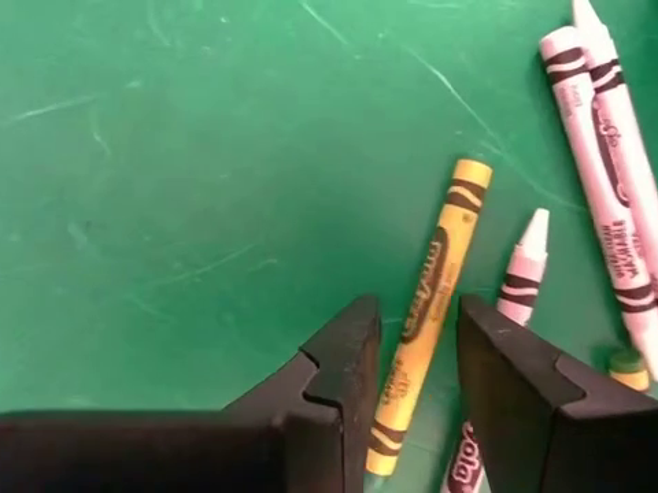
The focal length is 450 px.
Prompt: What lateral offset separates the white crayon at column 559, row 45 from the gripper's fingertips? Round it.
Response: right 3 centimetres

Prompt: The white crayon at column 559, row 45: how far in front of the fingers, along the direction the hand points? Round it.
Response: around 2 centimetres

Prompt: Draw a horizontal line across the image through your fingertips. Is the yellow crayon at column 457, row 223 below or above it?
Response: above

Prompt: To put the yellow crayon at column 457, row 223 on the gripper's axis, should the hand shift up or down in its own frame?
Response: up

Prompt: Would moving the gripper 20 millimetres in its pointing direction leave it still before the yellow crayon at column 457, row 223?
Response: no

